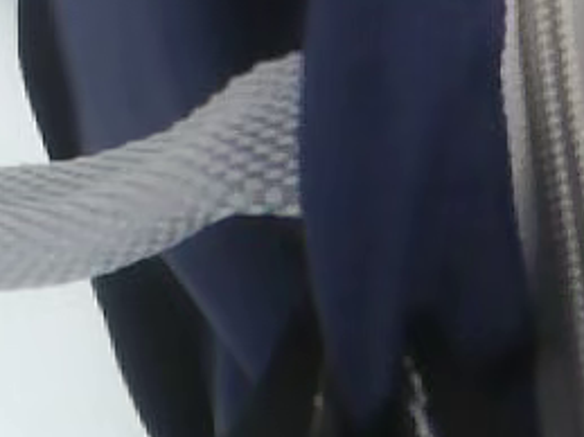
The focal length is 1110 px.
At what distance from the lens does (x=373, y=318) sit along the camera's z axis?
10.2cm

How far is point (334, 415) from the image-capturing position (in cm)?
9.7

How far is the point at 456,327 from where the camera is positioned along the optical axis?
4.27 inches

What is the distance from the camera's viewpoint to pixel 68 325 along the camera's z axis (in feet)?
1.098

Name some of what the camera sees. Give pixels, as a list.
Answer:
- zipper [569,230]

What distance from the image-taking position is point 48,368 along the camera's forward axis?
33.3 centimetres

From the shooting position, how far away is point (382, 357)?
0.106 meters

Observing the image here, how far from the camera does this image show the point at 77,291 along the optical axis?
33.6 centimetres

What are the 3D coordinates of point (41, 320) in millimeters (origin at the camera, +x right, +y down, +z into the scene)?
(-73, 30, 335)

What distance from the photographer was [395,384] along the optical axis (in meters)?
0.101

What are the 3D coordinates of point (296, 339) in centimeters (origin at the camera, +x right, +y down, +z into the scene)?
(0.0, 1.2, 11.0)
